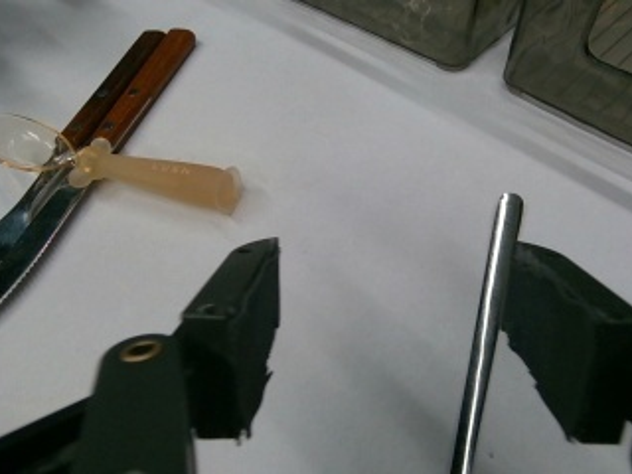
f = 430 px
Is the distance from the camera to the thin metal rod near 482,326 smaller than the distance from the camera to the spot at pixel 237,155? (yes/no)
Yes

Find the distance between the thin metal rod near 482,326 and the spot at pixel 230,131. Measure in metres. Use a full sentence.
The actual distance between the thin metal rod near 482,326 and the spot at pixel 230,131 is close to 0.154 metres.

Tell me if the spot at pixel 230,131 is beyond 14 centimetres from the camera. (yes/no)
Yes

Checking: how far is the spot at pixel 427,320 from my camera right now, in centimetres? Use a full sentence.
The spot at pixel 427,320 is at a depth of 15.1 centimetres.

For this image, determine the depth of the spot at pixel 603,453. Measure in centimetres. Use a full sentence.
The spot at pixel 603,453 appears at a camera distance of 11.9 centimetres.

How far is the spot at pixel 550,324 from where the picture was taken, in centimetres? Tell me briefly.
The depth of the spot at pixel 550,324 is 7.8 centimetres.

